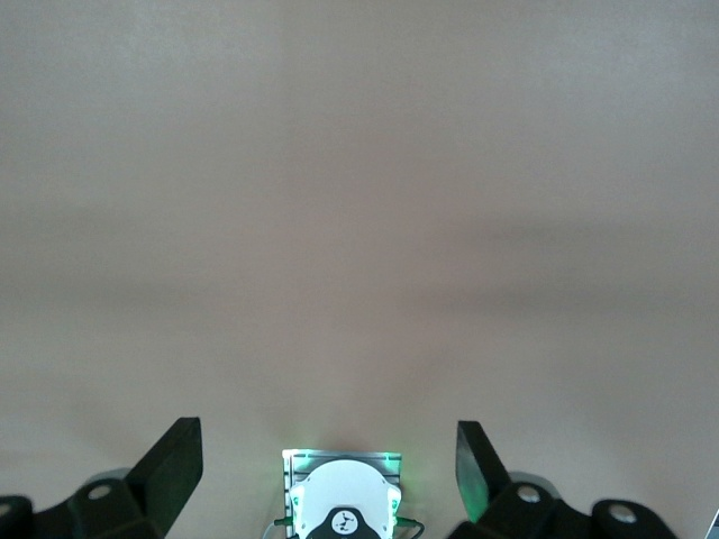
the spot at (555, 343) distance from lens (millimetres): 646
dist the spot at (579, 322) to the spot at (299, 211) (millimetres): 434
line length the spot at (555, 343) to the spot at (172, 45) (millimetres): 647
